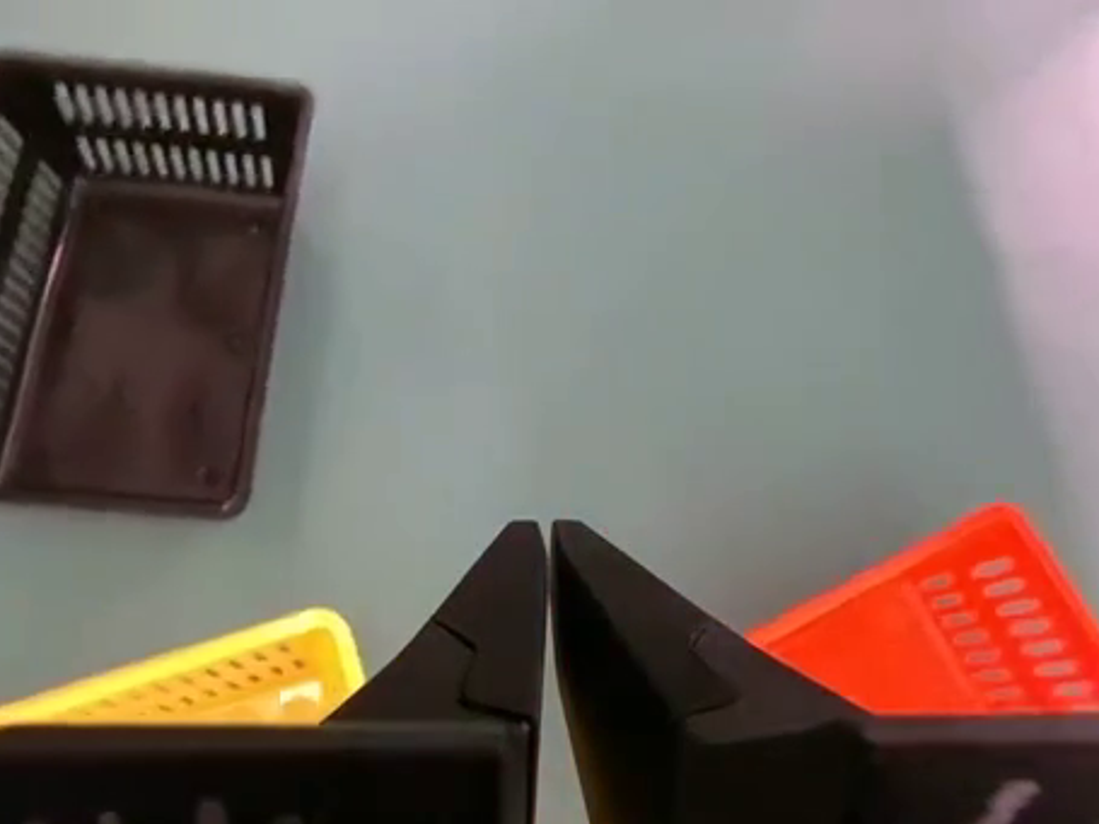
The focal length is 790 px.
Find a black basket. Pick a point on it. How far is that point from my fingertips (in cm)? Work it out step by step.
Where the fingertips would meet: pixel (568, 563), depth ≈ 10.9 cm
Black basket: pixel (71, 378), depth ≈ 28.1 cm
Forward = object depth - fingertip depth = 28.1 - 10.9 = 17.2 cm
Right of the fingertips ≈ -16.2 cm
Down from the fingertips ≈ -3.7 cm
Straight-line distance = √(forward² + right² + down²) = √(17.2² + (-16.2)² + (-3.7)²) = 23.9 cm
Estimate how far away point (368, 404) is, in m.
0.29
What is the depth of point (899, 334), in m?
0.32
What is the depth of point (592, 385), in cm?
30.0
